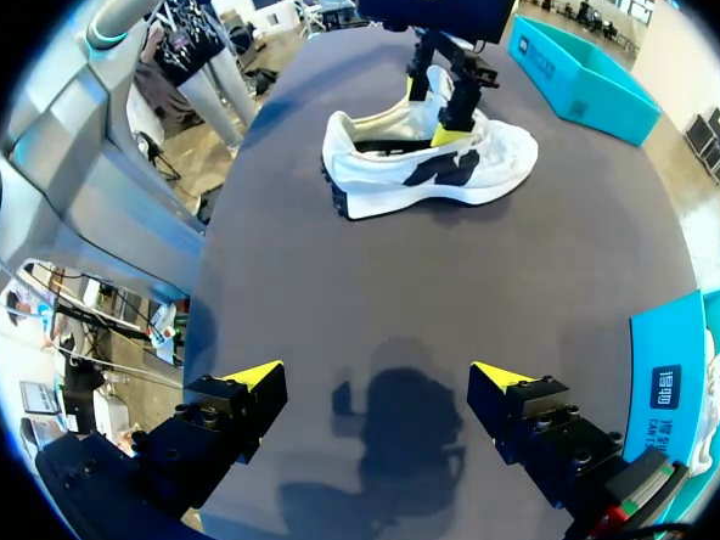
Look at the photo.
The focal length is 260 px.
Question: What's the camera depth reading for the shoe seen at (428, 157)? [cm] Leave out the unit.
Answer: 24

Question: The spot at (193, 147) is it farther from camera than the spot at (246, 204)?
Answer: Yep

Question: What's the range from the camera to the spot at (172, 200)? [cm] Leave out the unit.
Answer: 58

